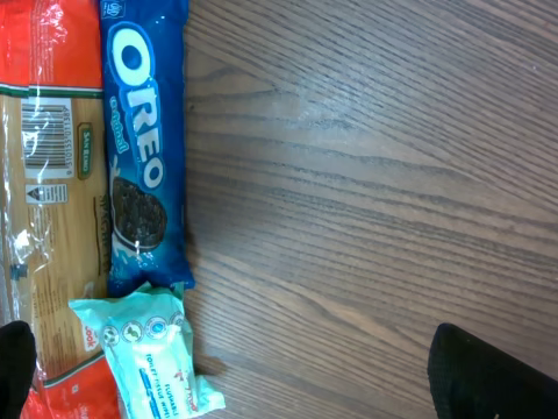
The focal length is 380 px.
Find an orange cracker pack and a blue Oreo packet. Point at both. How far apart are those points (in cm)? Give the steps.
Orange cracker pack: at (33, 36), depth ≈ 19.1 cm
Blue Oreo packet: at (141, 22), depth ≈ 19.9 cm
Difference in the image plane ≈ 5.5 cm
Depth difference = 19.9 - 19.1 = 0.8 cm
Total distance = √(difference in the image plane² + depth difference²) = √(5.5² + 0.8²) = 5.6 cm
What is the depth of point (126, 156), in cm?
21.7
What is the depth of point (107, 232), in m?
0.248
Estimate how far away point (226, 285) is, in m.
0.280
